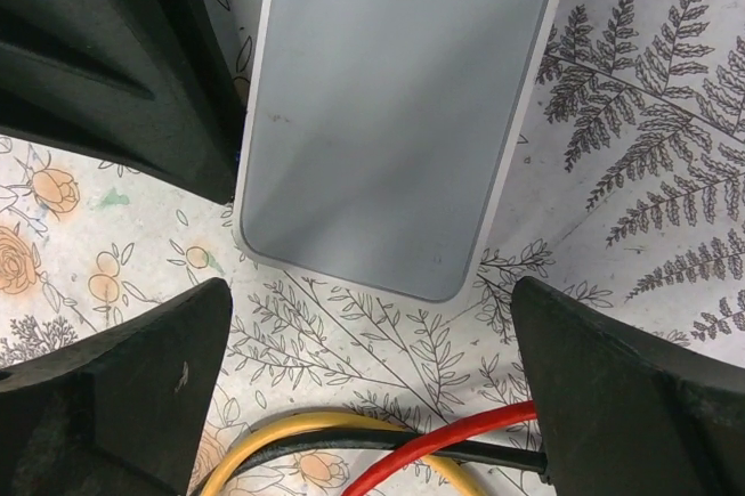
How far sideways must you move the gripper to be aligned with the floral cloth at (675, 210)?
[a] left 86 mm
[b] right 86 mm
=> [b]
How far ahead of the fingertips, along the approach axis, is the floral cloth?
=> 11 mm.
